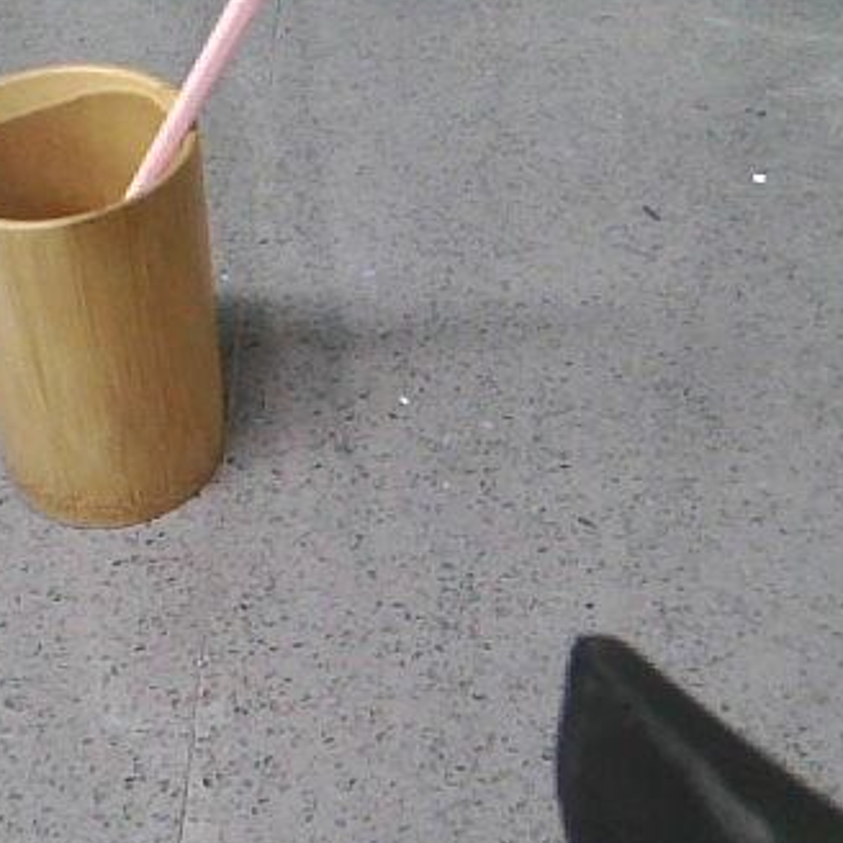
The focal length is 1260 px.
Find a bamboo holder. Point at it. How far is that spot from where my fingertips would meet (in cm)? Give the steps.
Where the fingertips would meet: at (276, 746), depth ≈ 11.7 cm
Bamboo holder: at (83, 286), depth ≈ 34.6 cm
Forward = object depth - fingertip depth = 34.6 - 11.7 = 22.9 cm
Right of the fingertips ≈ -4.7 cm
Down from the fingertips ≈ -6.3 cm
Straight-line distance = √(forward² + right² + down²) = √(22.9² + (-4.7)² + (-6.3)²) = 24.2 cm
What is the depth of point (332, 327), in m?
0.494
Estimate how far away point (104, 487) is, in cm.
41.0
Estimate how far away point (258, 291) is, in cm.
51.0
